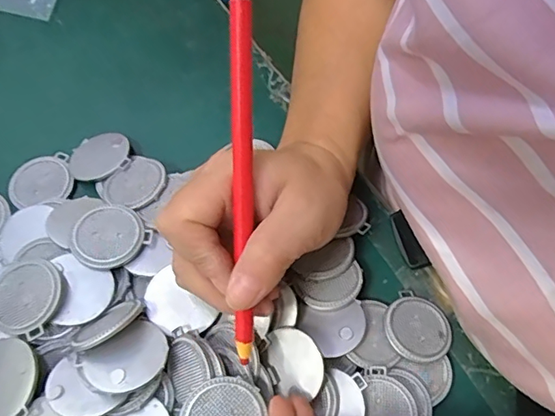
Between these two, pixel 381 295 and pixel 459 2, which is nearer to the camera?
pixel 459 2

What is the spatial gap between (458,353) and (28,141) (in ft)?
1.012

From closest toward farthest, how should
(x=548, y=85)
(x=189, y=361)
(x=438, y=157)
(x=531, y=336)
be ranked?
1. (x=548, y=85)
2. (x=531, y=336)
3. (x=438, y=157)
4. (x=189, y=361)

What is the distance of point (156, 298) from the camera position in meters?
0.283

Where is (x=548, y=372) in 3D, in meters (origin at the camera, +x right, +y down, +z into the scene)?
(0.111, 0.067, 0.198)

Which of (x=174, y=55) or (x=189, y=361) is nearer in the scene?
(x=189, y=361)

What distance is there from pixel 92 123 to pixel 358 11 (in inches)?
7.62

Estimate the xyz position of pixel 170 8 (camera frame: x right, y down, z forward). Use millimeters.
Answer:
(-83, -155, 410)

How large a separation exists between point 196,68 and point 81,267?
17.2cm

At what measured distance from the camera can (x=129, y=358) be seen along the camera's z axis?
25.8cm

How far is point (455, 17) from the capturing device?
180 mm

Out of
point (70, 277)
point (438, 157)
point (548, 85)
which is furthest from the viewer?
point (70, 277)

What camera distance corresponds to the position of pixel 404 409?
25.8cm

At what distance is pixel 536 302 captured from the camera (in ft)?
0.643

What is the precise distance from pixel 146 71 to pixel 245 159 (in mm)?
198

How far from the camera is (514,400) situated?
0.276 metres

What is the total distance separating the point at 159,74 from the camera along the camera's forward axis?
0.387 m

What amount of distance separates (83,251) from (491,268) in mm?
215

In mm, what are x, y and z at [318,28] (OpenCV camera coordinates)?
(25, -110, 318)

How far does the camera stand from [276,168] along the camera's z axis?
24.0 cm

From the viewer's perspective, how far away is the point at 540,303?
0.638 ft

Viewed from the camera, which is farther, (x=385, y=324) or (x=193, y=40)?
(x=193, y=40)

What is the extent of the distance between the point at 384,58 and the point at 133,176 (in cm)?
17.3
